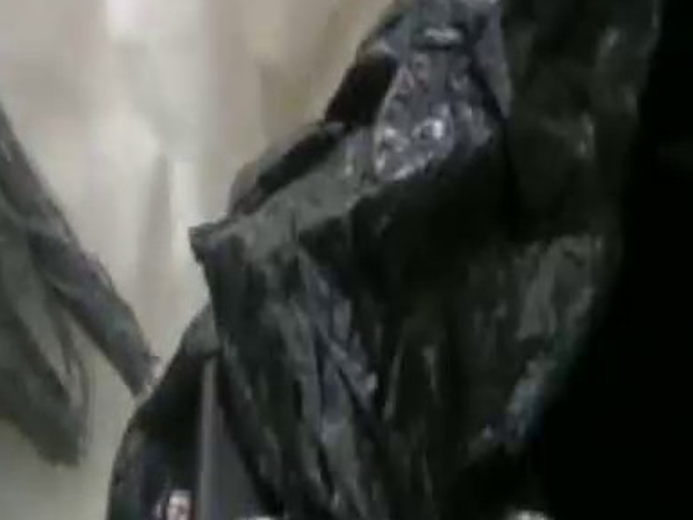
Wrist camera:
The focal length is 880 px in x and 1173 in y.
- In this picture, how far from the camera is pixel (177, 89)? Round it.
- Roughly 11 inches.
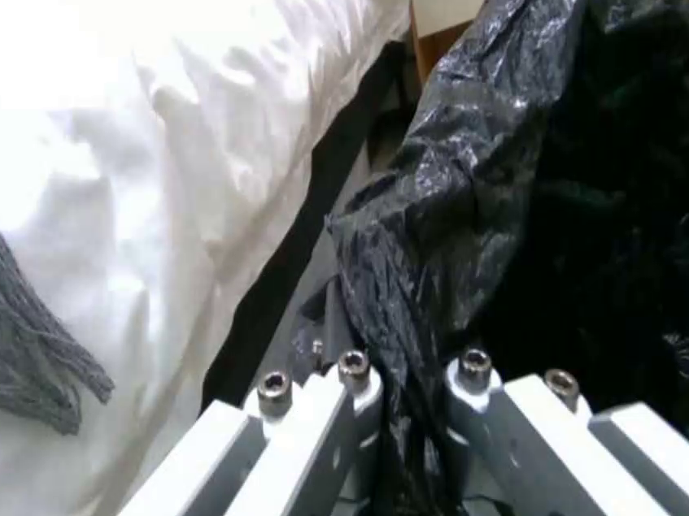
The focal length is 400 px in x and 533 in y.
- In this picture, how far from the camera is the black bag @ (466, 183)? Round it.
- Roughly 5 inches.
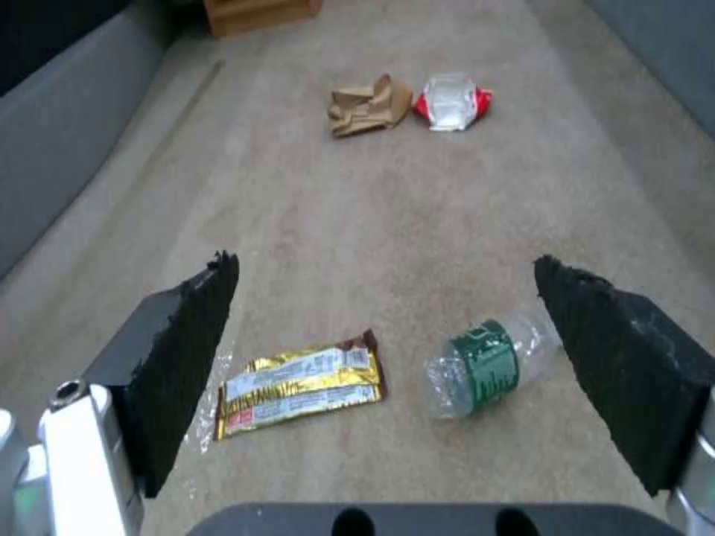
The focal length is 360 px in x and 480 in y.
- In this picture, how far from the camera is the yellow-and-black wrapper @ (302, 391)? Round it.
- Roughly 17 inches.
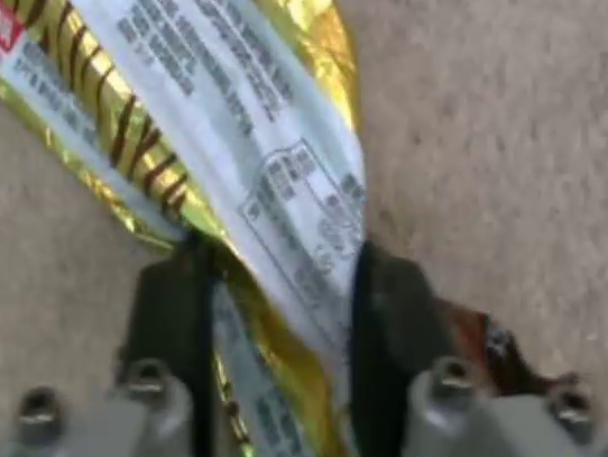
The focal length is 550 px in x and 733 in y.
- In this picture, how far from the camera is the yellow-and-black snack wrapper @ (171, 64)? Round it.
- Roughly 5 inches.
